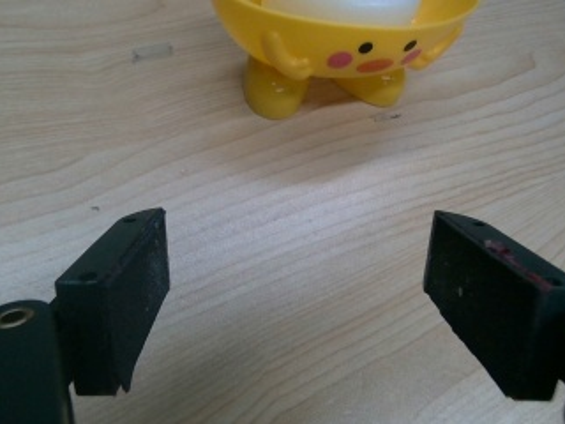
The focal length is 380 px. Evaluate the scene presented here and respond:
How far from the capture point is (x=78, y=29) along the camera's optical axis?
0.188 meters

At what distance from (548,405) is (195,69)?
0.661ft

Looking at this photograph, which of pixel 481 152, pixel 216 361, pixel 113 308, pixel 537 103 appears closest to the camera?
pixel 113 308

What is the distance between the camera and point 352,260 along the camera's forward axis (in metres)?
0.159

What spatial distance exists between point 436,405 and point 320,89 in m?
0.153

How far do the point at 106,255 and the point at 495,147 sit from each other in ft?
0.688

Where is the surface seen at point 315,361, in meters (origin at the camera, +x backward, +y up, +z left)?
(-0.135, -0.052, -0.011)

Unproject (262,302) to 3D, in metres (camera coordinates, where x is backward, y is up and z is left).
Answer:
(-0.141, -0.033, 0.008)

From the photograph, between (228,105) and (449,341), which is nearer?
(449,341)

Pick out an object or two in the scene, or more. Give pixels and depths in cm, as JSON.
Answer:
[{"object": "yellow chick-shaped cup", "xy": [343, 43], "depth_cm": 14.6}]

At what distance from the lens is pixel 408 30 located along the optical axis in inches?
5.88

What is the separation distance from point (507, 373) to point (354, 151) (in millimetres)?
129

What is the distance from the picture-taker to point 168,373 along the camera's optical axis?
122 millimetres

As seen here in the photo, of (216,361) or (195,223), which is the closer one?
(216,361)

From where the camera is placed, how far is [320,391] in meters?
0.131

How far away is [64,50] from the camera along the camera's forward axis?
17.9cm

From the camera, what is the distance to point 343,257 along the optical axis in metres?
0.158

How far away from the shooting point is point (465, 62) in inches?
9.75
